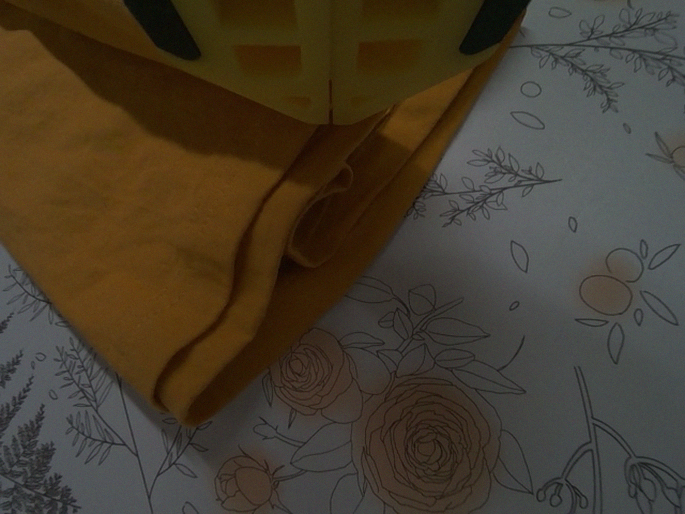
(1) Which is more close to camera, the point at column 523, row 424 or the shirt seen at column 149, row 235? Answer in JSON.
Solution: {"answer": "point at column 523, row 424"}
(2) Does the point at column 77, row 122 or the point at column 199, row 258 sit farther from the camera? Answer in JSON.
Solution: {"answer": "point at column 77, row 122"}
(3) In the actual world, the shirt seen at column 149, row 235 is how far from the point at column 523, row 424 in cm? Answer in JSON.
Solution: {"answer_cm": 12.7}
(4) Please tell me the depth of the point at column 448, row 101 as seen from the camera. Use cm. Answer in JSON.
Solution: {"answer_cm": 13.5}
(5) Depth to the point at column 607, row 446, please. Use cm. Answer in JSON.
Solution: {"answer_cm": 10.5}
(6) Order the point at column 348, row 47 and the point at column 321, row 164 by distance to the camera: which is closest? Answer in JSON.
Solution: {"answer": "point at column 348, row 47"}
